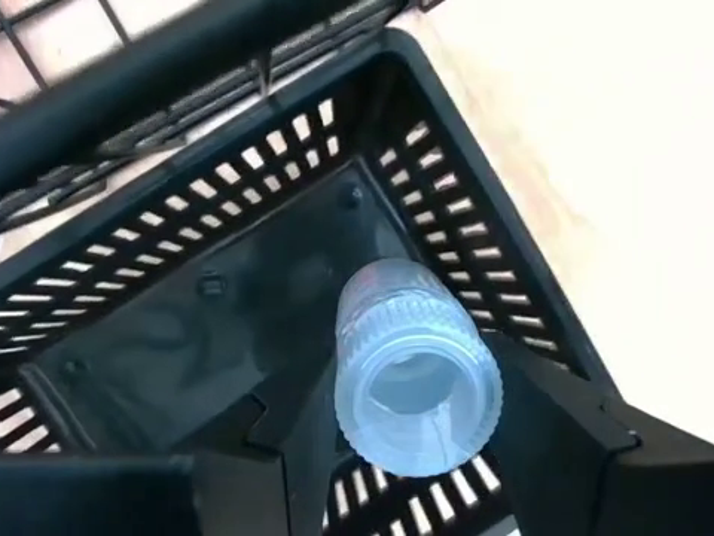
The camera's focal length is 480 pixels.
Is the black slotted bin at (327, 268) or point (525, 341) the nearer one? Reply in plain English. Looking at the black slotted bin at (327, 268) and point (525, 341), the camera sits closer to point (525, 341).
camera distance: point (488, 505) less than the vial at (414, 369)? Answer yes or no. No
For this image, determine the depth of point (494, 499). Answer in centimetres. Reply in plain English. The camera sees point (494, 499) at a depth of 12.4 centimetres.
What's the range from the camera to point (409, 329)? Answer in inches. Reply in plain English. Point (409, 329) lies at roughly 3.6 inches from the camera.
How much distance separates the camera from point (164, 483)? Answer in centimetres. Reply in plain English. The camera sees point (164, 483) at a depth of 3.4 centimetres.
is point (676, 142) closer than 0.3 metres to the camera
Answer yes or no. Yes
